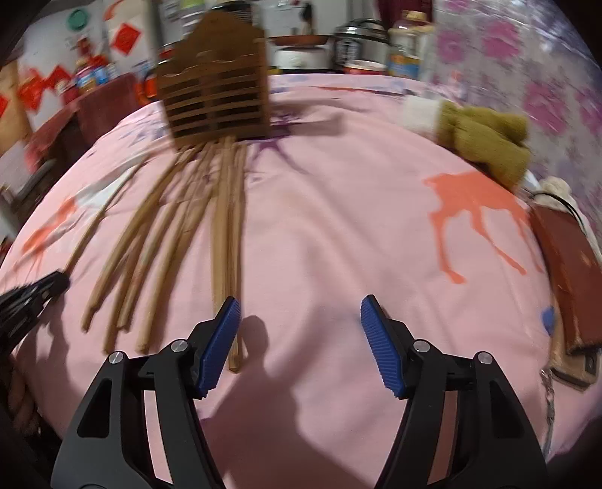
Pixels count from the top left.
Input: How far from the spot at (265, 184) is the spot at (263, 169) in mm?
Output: About 26 mm
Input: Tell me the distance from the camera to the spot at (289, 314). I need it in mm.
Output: About 122 mm
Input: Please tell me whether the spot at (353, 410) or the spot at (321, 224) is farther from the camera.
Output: The spot at (321, 224)
